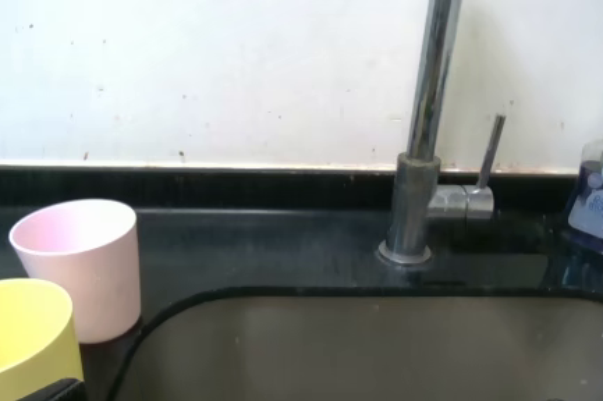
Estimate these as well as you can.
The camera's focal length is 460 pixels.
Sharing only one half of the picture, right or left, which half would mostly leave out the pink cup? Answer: Right.
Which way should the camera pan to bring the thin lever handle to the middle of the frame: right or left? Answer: Right.
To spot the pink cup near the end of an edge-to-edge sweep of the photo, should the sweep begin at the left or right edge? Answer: Right.
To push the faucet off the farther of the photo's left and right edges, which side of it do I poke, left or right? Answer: Right.
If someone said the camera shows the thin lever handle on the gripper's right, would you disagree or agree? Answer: Agree.
